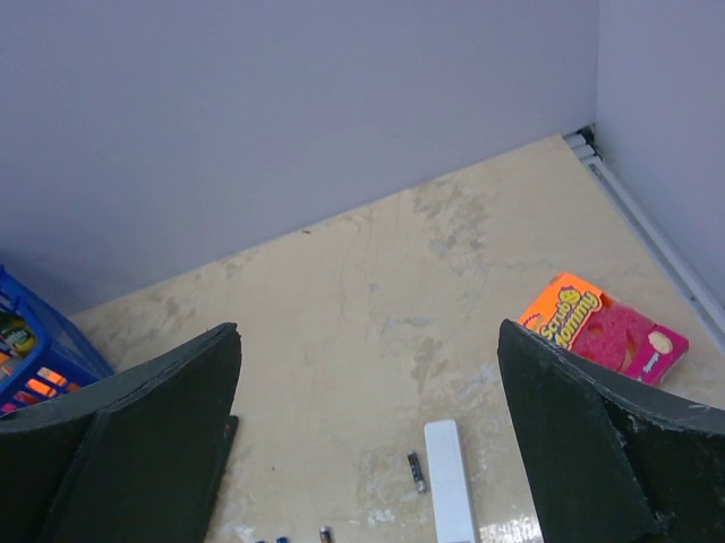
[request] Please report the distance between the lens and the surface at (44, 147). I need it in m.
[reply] about 0.605 m
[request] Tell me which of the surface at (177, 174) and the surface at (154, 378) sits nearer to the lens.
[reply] the surface at (154, 378)
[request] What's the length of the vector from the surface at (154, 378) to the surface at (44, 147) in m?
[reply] about 0.681 m
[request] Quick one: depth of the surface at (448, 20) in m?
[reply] about 0.547 m
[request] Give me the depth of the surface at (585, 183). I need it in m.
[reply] about 0.615 m
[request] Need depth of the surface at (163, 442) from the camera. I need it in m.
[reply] about 0.094 m
